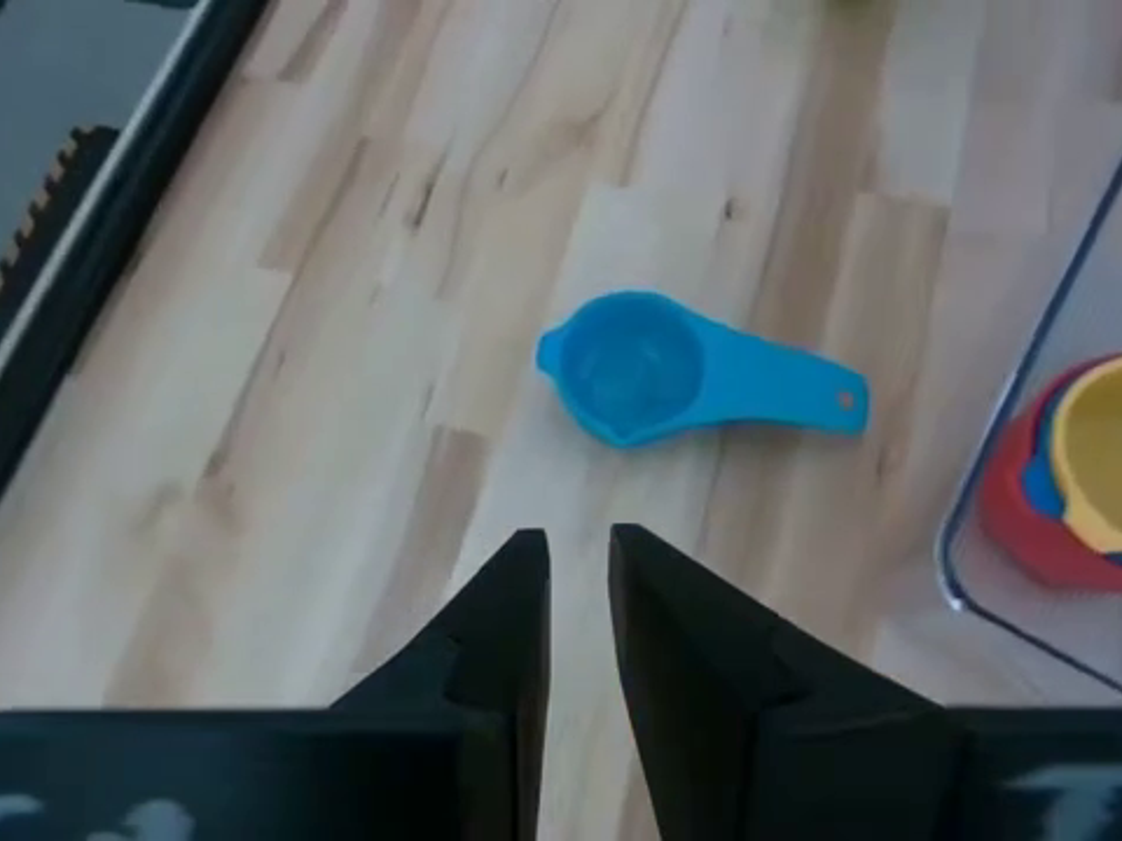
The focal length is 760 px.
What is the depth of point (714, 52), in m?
0.414
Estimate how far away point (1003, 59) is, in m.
0.392
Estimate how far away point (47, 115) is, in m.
1.578
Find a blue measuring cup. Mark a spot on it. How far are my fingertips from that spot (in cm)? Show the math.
Where the fingertips would meet: at (574, 560), depth ≈ 11.0 cm
Blue measuring cup: at (655, 372), depth ≈ 33.6 cm
Ahead = object depth - fingertip depth = 33.6 - 11.0 = 22.6 cm
Right of the fingertips ≈ 5.7 cm
Down from the fingertips ≈ -4.4 cm
Distance = √(ahead² + right² + down²) = √(22.6² + 5.7² + (-4.4)²) = 23.7 cm
